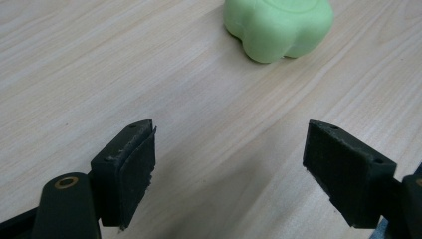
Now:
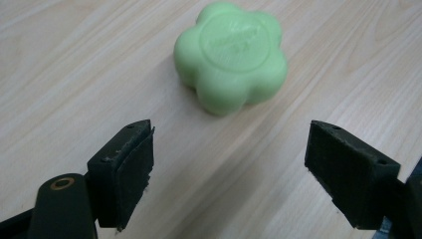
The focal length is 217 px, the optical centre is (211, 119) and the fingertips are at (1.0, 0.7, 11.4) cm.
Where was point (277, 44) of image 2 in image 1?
out of view
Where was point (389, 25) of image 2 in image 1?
[418, 7]
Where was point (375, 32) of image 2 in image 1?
[405, 11]
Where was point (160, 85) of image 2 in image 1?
[205, 32]
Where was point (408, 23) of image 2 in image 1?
out of view
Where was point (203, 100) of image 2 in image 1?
[250, 43]
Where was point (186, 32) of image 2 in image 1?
out of view
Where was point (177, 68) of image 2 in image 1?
[227, 14]
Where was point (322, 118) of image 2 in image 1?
[349, 85]
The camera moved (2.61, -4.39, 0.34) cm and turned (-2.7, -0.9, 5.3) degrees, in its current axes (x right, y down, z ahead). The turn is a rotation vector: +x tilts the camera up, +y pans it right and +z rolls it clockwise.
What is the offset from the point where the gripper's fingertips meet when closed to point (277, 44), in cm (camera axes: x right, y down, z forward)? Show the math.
Same point in image 1: out of view, so can't triangulate
Depth ≈ 11.9 cm
Right of the camera = (x - centre x) · depth / focal length = (277 - 211) · 11.9 / 217 = 3.6 cm
Down from the camera = (y - centre y) · depth / focal length = (44 - 119) · 11.9 / 217 = -4.1 cm
Offset = (right, down, depth) - fingertips = (3.6, -4.1, 11.9) - (1.0, 0.7, 11.4) = (2.6, -4.8, 0.5) cm
Would closing now pinch that exact spot? no
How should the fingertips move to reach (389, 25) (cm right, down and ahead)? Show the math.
Same point in image 1: (418, 7)
Lens distortion: small
Corrected for the turn = (418, 7) rotated by (2.7, 0.9, -5.3) degrees = (418, -28)
Parallax in y = -28 - 25 = -53 px
Pixels from centre = -28 - 119 = -147 px
Depth = (focal length · move down - pixels from centre · move ahead) / parallax = (217 · (-4.39) - (-147) · 0.34) / (-53) = (-952.63 - (-49.98)) / (-53) = -902.65 / (-53) = 17.0 cm
Right of the camera ≈ 14.1 cm
Down from the camera ≈ -7.5 cm
Offset = (right, down, depth) - fingertips = (14.1, -7.5, 17.0) - (1.0, 0.7, 11.4) = (13.1, -8.2, 5.6) cm
Would closing now pinch that exact spot? no
